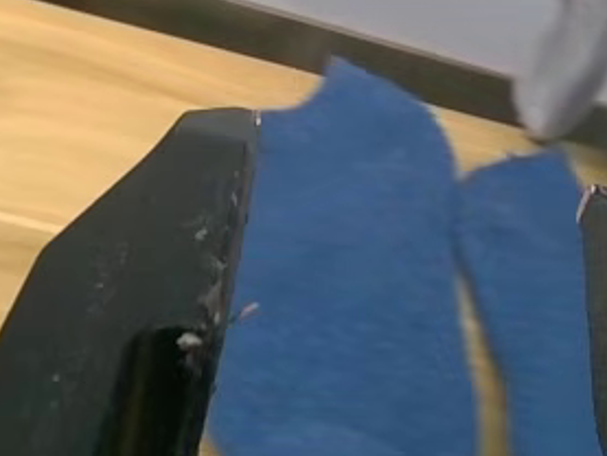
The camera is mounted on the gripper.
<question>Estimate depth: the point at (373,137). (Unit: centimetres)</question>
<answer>Estimated at 35.3 cm.</answer>
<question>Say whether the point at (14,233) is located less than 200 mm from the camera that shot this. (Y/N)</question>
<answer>N</answer>
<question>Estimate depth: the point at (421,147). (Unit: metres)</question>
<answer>It's roughly 0.344 m from the lens.</answer>
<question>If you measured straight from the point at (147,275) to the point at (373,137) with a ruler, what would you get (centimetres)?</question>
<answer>That's roughly 29.0 cm.</answer>
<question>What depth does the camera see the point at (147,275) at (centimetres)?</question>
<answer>Approximately 6.8 cm.</answer>
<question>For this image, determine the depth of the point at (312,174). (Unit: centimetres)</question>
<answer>That's 34.2 cm.</answer>
